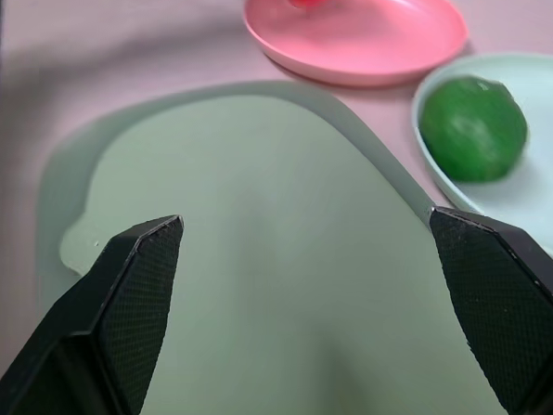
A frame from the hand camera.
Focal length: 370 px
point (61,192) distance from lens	21.2 centimetres.
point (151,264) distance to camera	7.7 centimetres.
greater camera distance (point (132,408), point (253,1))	Point (253,1).
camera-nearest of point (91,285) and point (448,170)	Point (91,285).
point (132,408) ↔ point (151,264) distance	2.7 centimetres.
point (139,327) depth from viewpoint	7.0 centimetres.
